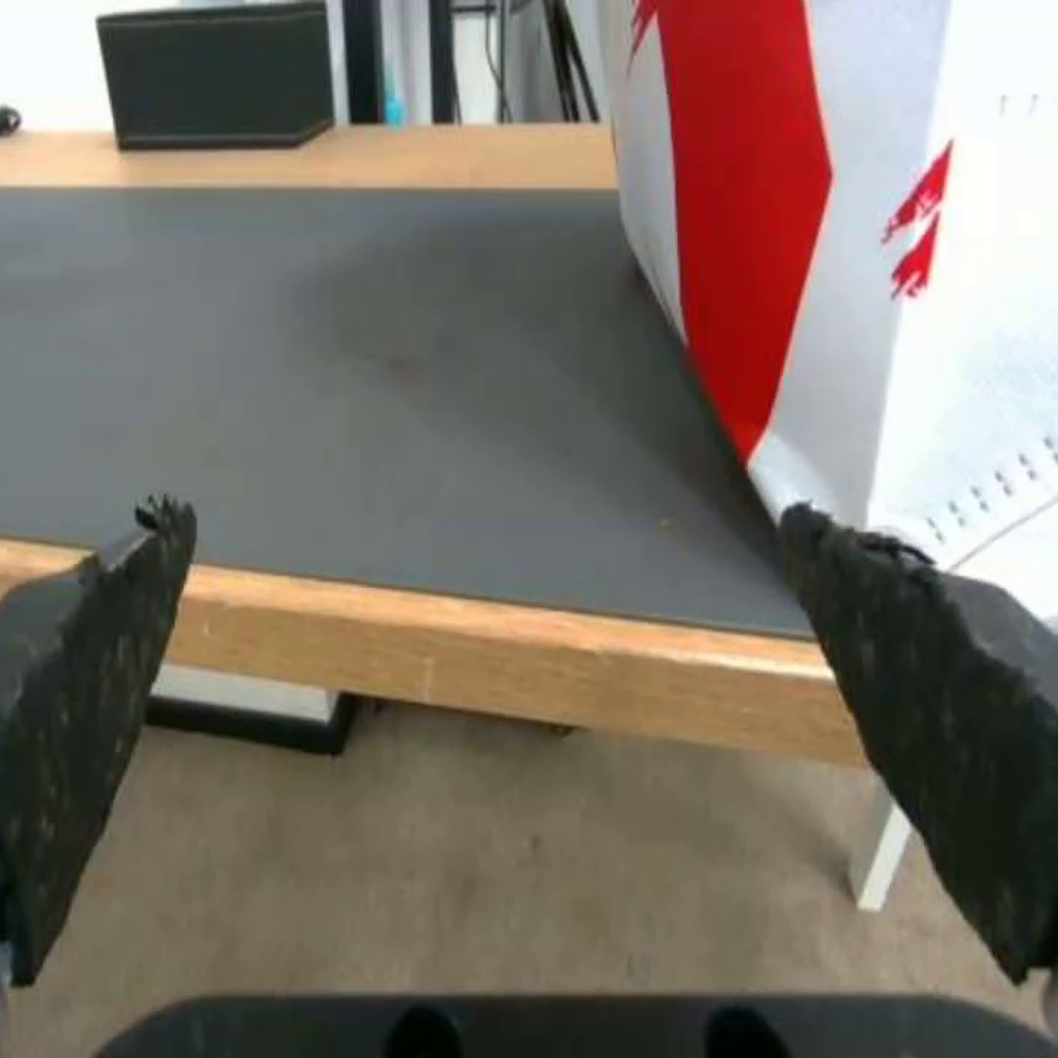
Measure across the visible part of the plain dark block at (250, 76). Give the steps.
Physical size ≈ 22.3 cm
Edge pixels: (108, 84), (329, 72)
Size in pixels = √((329 - 108)² + (84 - 72)²) = 221 px
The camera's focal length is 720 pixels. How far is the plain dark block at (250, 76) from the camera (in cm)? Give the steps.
Distance = focal length × physical size / size in pixels = 720 × 22.3 / 221 = 72.7 cm
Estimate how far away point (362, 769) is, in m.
1.220
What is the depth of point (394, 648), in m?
0.216
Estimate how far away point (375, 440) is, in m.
0.307
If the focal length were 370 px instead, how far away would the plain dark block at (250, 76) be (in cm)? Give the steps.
Distance = focal length × physical size / size in pixels = 370 × 22.3 / 221 = 37.3 cm
